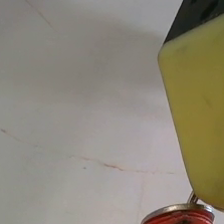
What's the camera depth reading for pixel (40,59), in cm? A rough figure will do. Leave out the unit.
33
Which is nearest the camera out of pixel (72,223) and pixel (173,217)?
pixel (173,217)
What is the depth value of pixel (39,160), in cm? A rough figure will do. Leave out the unit.
27
how far away is pixel (40,59) from pixel (39,160)
Answer in cm. A rough figure will do. Leave out the unit.
10
Is pixel (23,201) in excess of 40 cm from the lens? Reply YES or NO.
NO.
